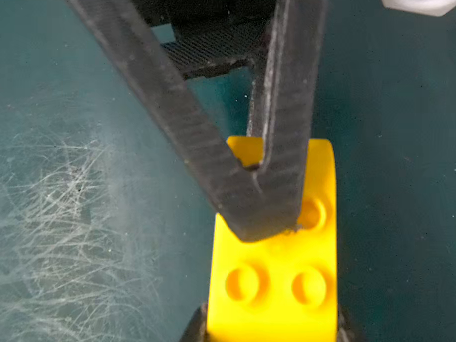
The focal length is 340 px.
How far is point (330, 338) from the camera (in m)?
0.084
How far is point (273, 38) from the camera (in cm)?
7.6
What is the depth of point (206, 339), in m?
0.082
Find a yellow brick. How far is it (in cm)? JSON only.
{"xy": [272, 292], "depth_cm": 8.6}
